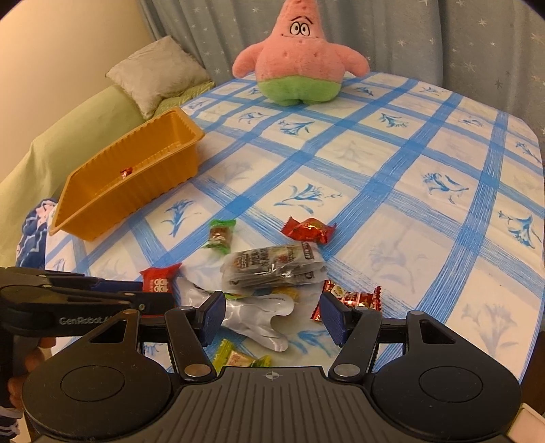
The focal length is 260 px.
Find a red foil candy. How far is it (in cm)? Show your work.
Location: (311, 229)
Endpoints: (283, 227), (333, 232)
Apparent span = √((333 - 283)² + (232 - 227)²) = 50 px
Real span ≈ 4.7 cm
Distance from the camera = focal length · real span / apparent span = 260 · 4.7 / 50 = 24.4 cm
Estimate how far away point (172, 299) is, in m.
0.21
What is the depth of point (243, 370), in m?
0.06
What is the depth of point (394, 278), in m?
0.20
